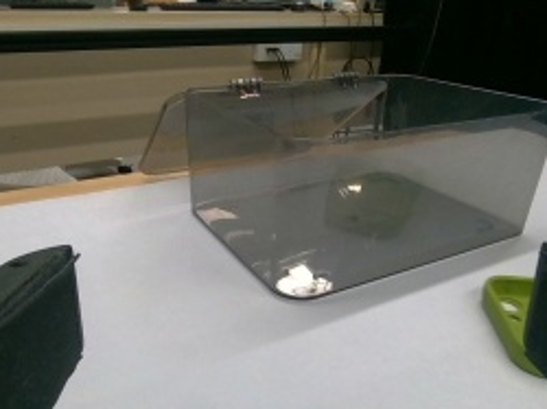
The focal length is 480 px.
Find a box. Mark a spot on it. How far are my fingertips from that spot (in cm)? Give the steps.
Where the fingertips would meet: pixel (290, 265), depth ≈ 11.4 cm
Box: pixel (366, 173), depth ≈ 26.2 cm
Forward = object depth - fingertip depth = 26.2 - 11.4 = 14.8 cm
Right of the fingertips ≈ 5.4 cm
Down from the fingertips ≈ -4.1 cm
Distance = √(forward² + right² + down²) = √(14.8² + 5.4² + (-4.1)²) = 16.3 cm
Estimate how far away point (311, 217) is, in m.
0.259
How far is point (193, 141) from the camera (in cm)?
35.2
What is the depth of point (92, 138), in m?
1.462
